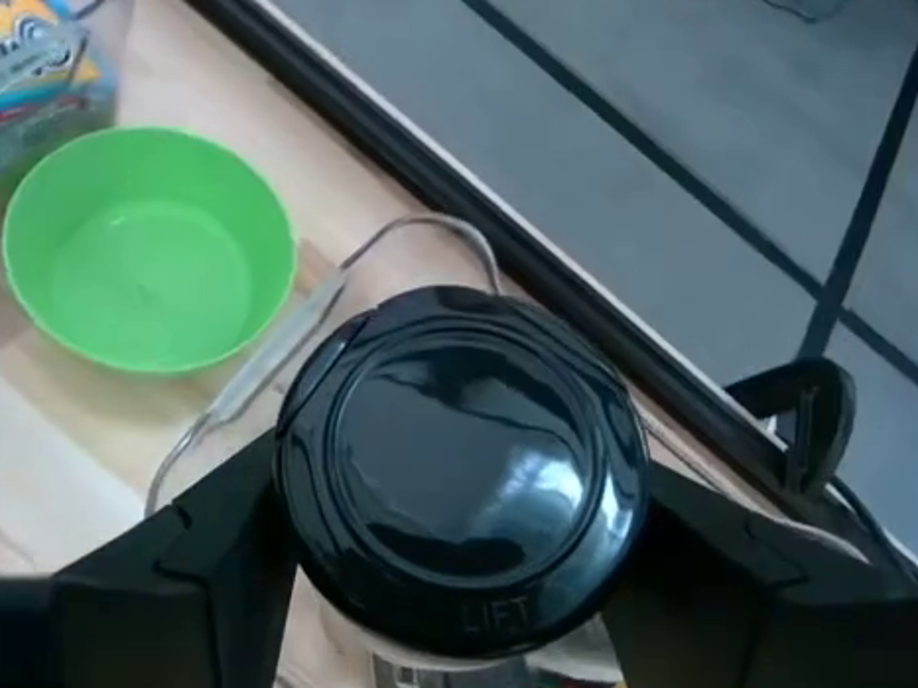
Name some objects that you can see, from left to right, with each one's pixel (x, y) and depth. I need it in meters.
green plastic bowl: [132, 249]; 0.316 m
metal wire handle: [290, 334]; 0.330 m

